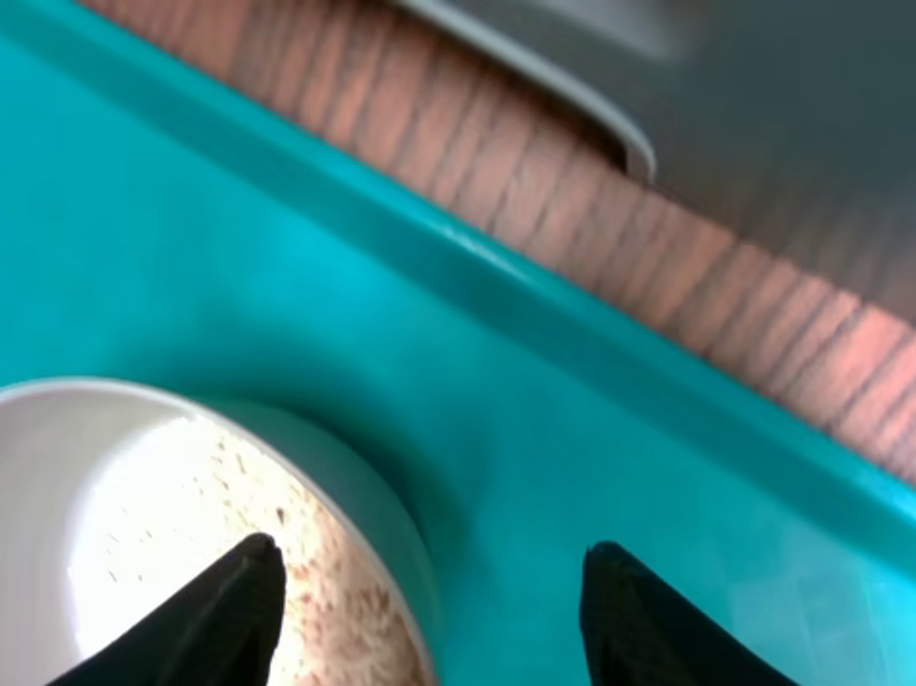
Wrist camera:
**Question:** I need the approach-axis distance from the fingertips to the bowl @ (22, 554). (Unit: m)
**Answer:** 0.034 metres along the approach axis.

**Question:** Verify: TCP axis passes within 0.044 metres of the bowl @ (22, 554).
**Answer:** nope

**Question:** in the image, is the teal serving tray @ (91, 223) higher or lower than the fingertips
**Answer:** In the image, the teal serving tray @ (91, 223) appears higher than the fingertips.

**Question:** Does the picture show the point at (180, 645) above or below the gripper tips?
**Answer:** In the picture, the point at (180, 645) is below the gripper tips.

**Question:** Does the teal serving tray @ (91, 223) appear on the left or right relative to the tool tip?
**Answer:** For the teal serving tray @ (91, 223), it's left.

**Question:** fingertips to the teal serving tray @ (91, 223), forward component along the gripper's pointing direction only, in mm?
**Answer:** That'd be 79 millimetres.

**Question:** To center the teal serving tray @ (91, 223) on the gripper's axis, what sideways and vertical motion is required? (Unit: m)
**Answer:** Shift 0.084 metres to the left and 0.033 metres up.

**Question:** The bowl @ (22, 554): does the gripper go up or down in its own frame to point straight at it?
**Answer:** In the tool frame, the vertical direction toward the bowl @ (22, 554) is down.

